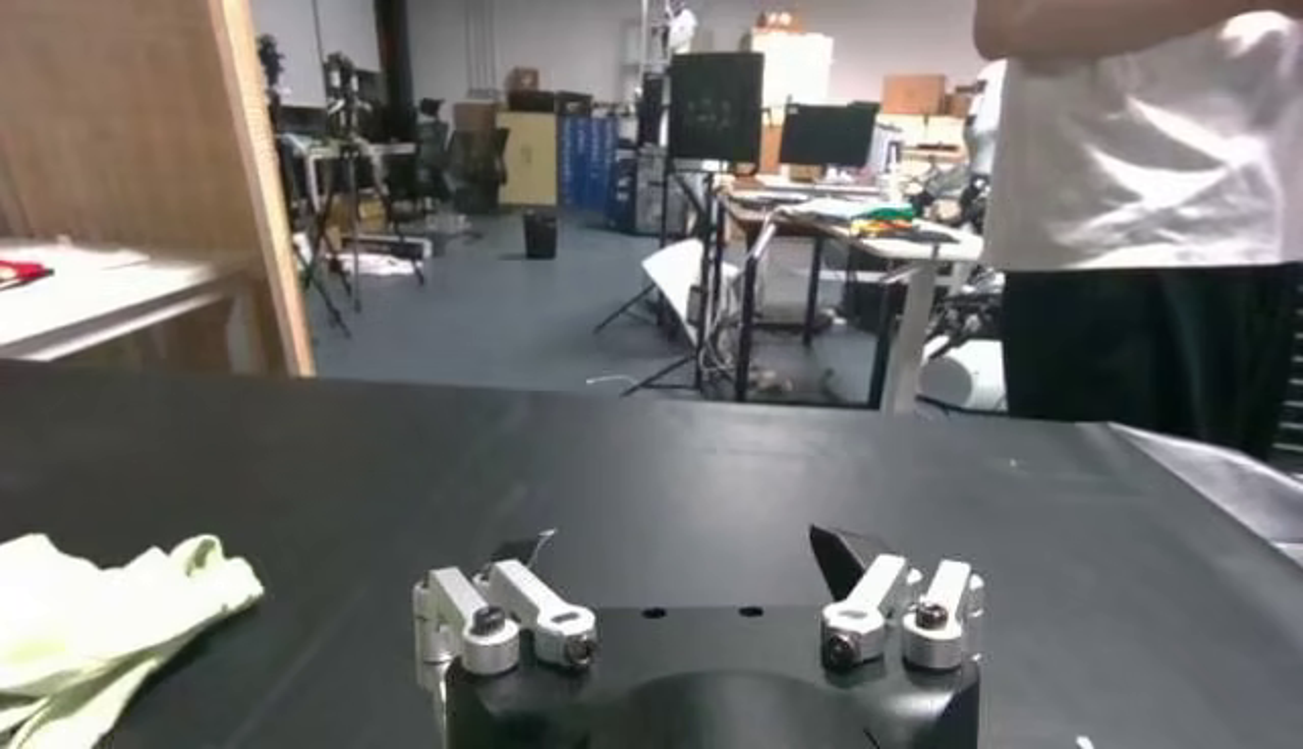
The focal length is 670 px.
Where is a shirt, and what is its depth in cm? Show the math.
Pixel: (1147, 178)
Opposite edges: (1142, 52), (1146, 267)
Apparent size = √((1146 - 1142)² + (267 - 52)²) = 215 px
True size ≈ 21.8 cm
Distance = focal length × true size / apparent size = 670 × 21.8 / 215 = 67.9 cm
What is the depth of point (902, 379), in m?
1.650
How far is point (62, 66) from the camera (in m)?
1.251
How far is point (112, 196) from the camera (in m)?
1.345
